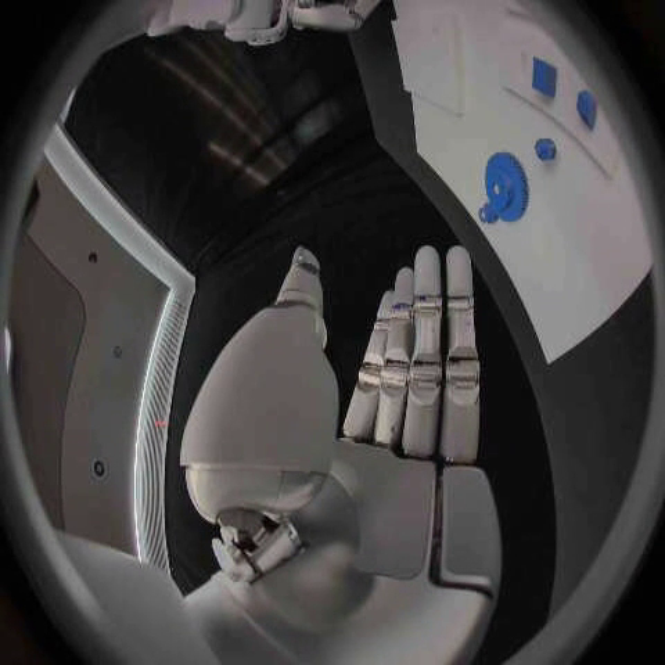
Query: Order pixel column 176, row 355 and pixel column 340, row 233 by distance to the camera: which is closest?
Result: Pixel column 340, row 233 is the nearer one.
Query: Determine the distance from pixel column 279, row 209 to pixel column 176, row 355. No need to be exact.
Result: Best guess: 1.21 meters.
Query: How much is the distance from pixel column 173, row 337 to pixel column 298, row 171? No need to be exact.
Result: Straight line: 1.39 meters.
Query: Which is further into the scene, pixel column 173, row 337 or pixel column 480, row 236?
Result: Pixel column 173, row 337 is further away.
